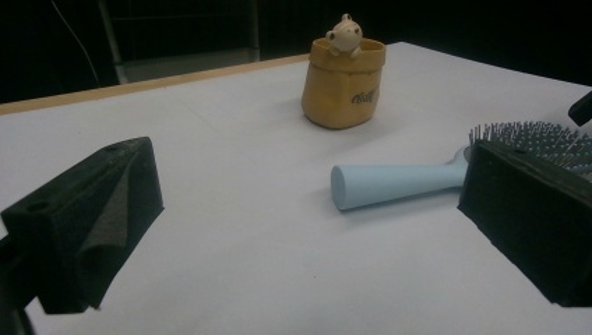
How far away from the viewer does the surface at (358, 268) sit in cm?
The surface at (358, 268) sits 17 cm from the camera.

How far is the surface at (358, 268) from the surface at (404, 311) in cm?
The segment joining the surface at (358, 268) and the surface at (404, 311) has a length of 3 cm.

Is the surface at (326, 224) at less than 50 cm from the camera? (Y/N)
Y

How far into the scene is the surface at (117, 210), counting from the camera in cm?
The z-distance from the camera to the surface at (117, 210) is 7 cm.

Compute the depth of the surface at (404, 311) in camera coordinates. I need it in cm.
The camera is separated from the surface at (404, 311) by 15 cm.

Say whether the surface at (194, 32) sits closer to the lens than the surface at (453, 314) does. (Y/N)
N

what is distance of the surface at (393, 296) to the camera
I need it in cm.
The estimated depth of the surface at (393, 296) from the camera is 16 cm.

